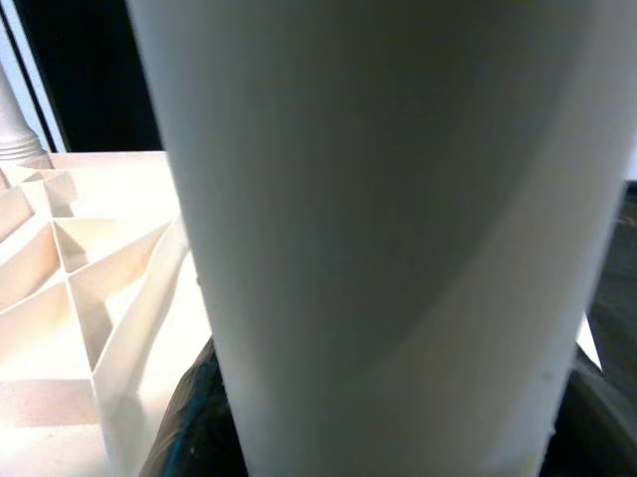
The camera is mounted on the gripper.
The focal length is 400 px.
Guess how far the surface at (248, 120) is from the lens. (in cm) 4 cm
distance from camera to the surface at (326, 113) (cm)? 4 cm
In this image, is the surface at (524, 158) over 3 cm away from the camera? yes
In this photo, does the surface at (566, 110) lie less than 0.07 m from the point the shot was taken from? yes
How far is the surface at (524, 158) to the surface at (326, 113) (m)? 0.02 m
